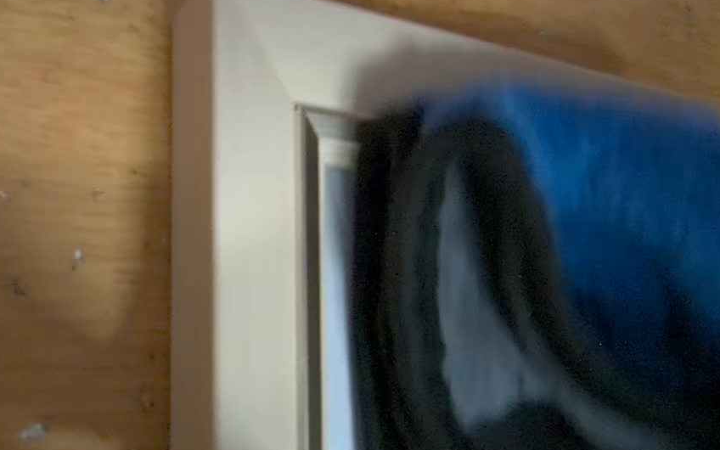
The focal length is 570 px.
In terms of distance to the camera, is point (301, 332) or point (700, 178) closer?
point (301, 332)

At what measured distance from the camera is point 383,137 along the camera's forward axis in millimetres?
103

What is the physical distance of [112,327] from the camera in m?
0.090

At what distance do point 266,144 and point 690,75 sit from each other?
16.7cm

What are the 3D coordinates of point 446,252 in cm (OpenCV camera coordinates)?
(1.3, 0.5, 9.7)

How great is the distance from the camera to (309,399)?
0.089 metres

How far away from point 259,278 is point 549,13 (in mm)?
118

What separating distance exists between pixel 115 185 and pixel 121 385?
0.032 meters

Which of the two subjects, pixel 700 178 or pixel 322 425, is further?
pixel 700 178

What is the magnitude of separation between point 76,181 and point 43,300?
0.019 metres

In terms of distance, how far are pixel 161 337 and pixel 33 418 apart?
2.4 centimetres

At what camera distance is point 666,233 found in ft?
0.368

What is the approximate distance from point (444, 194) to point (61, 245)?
6.3cm

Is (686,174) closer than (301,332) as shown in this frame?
No

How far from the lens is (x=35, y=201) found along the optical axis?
8.4 centimetres

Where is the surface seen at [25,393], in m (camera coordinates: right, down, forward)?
(-0.053, 0.025, 0.080)

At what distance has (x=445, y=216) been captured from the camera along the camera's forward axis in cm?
9.8

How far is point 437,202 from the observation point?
9.7 cm

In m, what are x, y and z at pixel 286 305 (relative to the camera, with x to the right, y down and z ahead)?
(-0.012, 0.012, 0.087)

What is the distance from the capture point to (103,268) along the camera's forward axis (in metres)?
0.090

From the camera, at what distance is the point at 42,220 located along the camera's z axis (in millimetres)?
84
